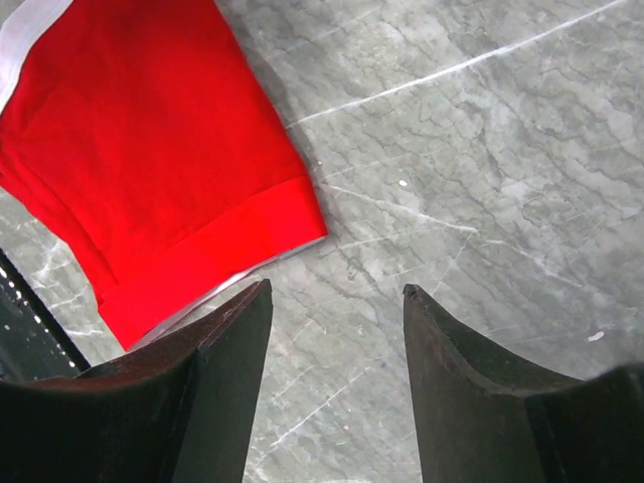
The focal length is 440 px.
Of the two, the surface at column 615, row 41 and the surface at column 232, row 257, which one is farther back?
(1) the surface at column 232, row 257
(2) the surface at column 615, row 41

1

Is the surface at column 460, row 199 more than 0.42 metres from where the picture was taken?
(1) Yes
(2) No

2

Distance of the surface at column 207, row 443 from camera < 0.18 metres?
(1) No
(2) Yes

2

Where along the depth axis is the surface at column 72, row 248, counting from the camera?
(1) 0.30 metres
(2) 0.14 metres

1

The surface at column 207, row 443 from the surface at column 310, row 188, distance?
(1) 0.38 metres
(2) 0.17 metres

2

how far apart the surface at column 352, row 286 and the surface at column 615, row 41
(1) 0.29 metres
(2) 0.18 metres

2

